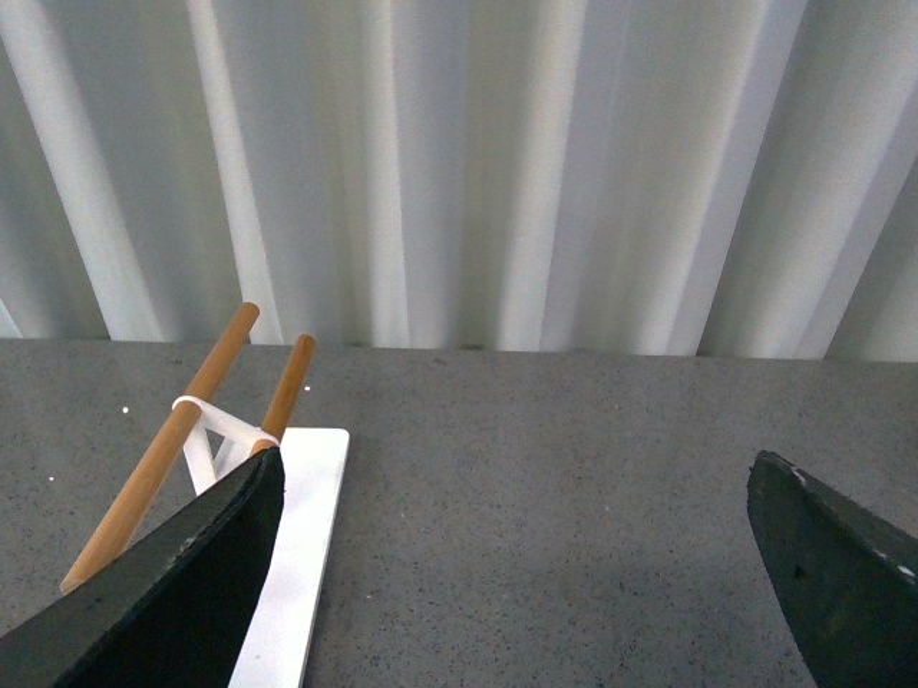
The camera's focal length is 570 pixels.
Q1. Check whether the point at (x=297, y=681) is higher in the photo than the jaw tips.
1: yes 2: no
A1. 2: no

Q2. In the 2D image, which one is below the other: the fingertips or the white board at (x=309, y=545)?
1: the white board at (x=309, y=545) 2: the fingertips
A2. 1: the white board at (x=309, y=545)

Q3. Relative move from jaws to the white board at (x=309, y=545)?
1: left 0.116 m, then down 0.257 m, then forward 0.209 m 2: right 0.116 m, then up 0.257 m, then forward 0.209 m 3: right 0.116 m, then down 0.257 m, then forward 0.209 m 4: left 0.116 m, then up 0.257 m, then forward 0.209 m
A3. 1: left 0.116 m, then down 0.257 m, then forward 0.209 m

